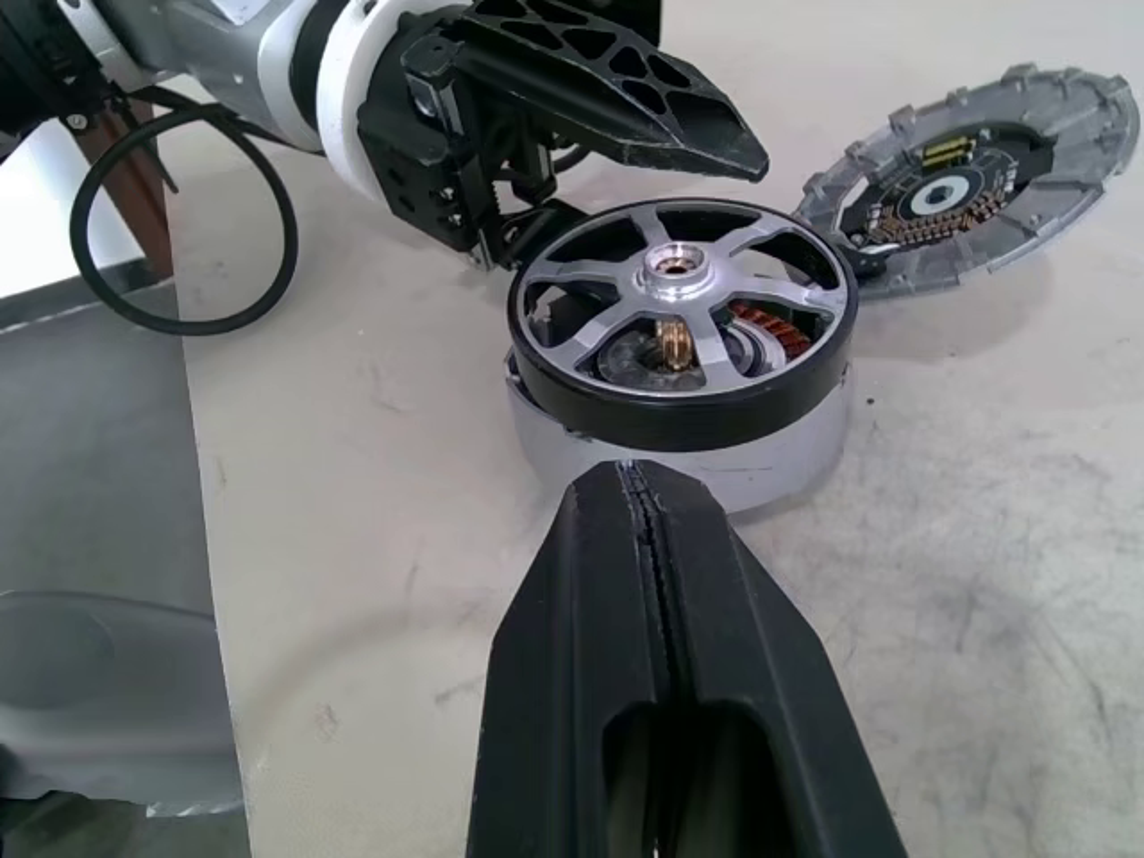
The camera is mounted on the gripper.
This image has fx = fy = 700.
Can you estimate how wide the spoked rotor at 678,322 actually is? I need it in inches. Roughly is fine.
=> 3 in
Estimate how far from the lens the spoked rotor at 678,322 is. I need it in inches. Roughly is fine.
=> 7 in
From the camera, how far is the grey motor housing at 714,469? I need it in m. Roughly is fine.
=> 0.17 m
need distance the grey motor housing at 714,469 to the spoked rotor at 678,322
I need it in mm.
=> 36 mm
